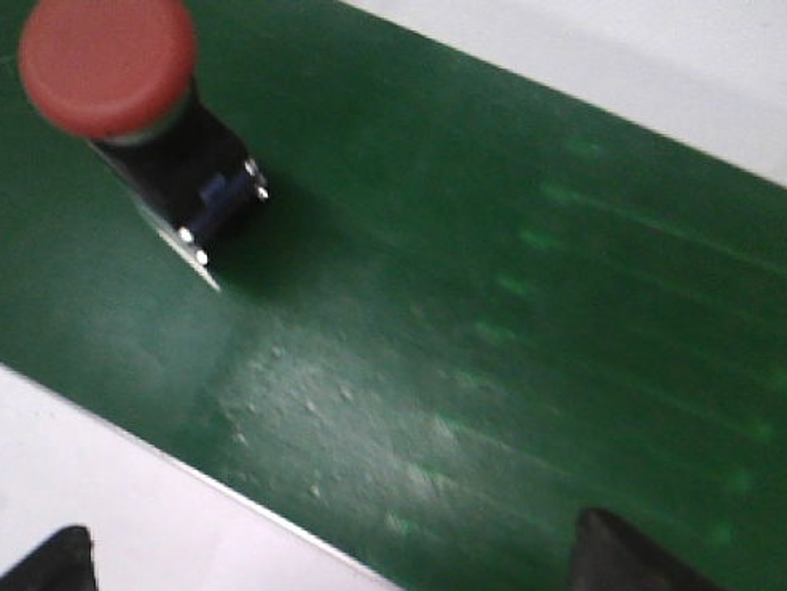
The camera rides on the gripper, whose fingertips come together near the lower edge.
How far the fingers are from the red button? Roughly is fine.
0.11 m.
